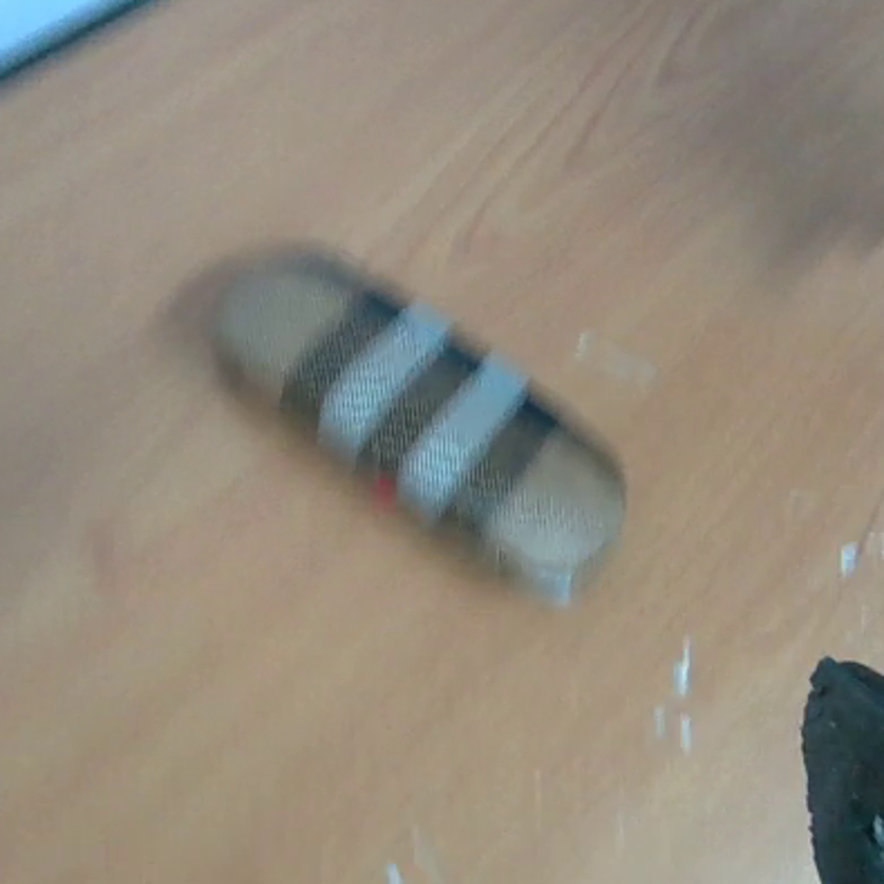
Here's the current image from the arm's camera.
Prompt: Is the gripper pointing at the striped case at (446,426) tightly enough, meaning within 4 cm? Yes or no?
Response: no

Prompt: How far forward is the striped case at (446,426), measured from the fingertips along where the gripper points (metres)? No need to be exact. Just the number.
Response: 0.19

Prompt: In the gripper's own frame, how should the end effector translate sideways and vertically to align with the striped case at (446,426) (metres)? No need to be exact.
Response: 0.02 right / 0.06 down

